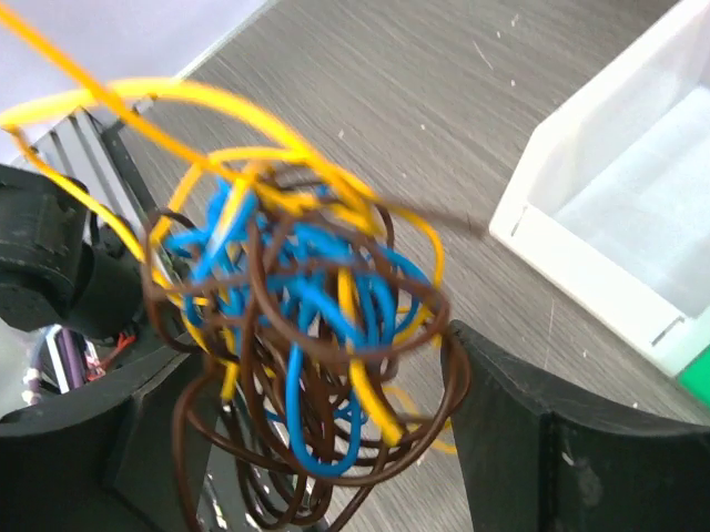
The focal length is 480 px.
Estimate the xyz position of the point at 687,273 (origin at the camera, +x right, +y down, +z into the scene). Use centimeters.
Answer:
(18.2, 0.4, 26.6)

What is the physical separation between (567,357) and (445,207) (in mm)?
128

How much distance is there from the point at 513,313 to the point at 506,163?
11.0cm

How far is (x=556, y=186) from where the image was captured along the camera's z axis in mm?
282

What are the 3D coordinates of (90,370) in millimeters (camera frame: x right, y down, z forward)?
(-220, 87, 389)

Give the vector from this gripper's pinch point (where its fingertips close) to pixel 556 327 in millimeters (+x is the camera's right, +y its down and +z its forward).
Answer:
(123, 16, 129)

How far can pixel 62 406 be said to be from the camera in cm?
7.9

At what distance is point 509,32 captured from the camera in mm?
387

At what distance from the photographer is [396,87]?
1.324ft

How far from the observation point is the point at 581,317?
10.86 inches

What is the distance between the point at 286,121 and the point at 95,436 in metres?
0.40

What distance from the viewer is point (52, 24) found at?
49.8 cm

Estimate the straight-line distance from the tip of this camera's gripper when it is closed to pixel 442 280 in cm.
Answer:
17.8

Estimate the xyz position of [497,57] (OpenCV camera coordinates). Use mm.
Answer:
(112, -165, 381)

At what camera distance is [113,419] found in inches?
2.96

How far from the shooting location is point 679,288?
0.866 feet

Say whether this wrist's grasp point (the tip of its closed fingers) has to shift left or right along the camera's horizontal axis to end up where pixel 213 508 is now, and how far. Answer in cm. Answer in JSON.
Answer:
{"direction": "left", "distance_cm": 8.3}

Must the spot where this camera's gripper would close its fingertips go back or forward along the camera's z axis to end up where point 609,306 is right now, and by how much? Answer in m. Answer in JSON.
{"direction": "forward", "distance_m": 0.092}

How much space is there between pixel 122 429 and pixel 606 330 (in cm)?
26.1

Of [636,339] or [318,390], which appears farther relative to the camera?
[636,339]

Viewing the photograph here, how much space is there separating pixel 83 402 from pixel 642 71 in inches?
11.42

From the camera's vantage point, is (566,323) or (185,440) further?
(566,323)

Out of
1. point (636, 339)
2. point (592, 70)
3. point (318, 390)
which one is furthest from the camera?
point (592, 70)

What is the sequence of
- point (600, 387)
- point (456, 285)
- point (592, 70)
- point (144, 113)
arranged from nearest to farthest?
1. point (600, 387)
2. point (456, 285)
3. point (592, 70)
4. point (144, 113)

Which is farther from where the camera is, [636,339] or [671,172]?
[671,172]

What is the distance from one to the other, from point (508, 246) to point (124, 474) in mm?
245

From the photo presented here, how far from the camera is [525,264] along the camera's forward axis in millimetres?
301
